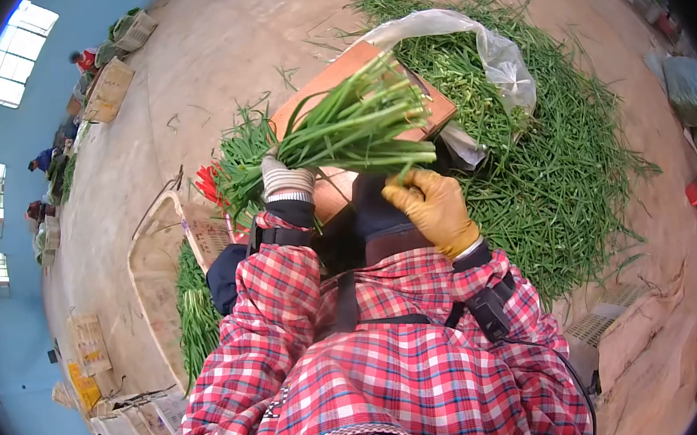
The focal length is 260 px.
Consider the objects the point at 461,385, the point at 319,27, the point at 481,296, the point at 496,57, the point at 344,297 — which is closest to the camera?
the point at 461,385

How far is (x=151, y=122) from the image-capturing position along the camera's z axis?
118.8 cm

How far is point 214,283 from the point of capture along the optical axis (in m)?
0.502

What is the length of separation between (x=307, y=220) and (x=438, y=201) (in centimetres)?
17.3

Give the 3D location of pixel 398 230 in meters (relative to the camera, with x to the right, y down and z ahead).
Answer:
(0.090, 0.024, 0.466)

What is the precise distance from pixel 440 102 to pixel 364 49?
0.283m

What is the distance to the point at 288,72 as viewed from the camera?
101.2cm

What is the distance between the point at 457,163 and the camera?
2.374 ft

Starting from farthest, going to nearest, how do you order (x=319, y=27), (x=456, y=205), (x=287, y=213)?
(x=319, y=27), (x=287, y=213), (x=456, y=205)

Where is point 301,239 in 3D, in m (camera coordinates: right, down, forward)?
(-0.062, 0.029, 0.336)

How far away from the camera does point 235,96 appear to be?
106.4cm

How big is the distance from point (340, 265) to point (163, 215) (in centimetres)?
64.4

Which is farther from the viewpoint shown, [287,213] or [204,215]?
[204,215]

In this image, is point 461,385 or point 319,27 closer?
point 461,385

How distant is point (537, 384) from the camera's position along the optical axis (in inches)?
5.96

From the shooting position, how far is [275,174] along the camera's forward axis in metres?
0.350

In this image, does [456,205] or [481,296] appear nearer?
[481,296]

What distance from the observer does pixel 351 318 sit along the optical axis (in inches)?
13.22

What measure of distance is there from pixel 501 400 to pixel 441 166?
0.691 metres

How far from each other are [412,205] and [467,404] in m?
0.225

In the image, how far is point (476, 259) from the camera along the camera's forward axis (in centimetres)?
29.0

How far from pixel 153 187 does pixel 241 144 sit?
37.52 inches

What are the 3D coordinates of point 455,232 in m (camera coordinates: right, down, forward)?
(0.125, 0.016, 0.286)
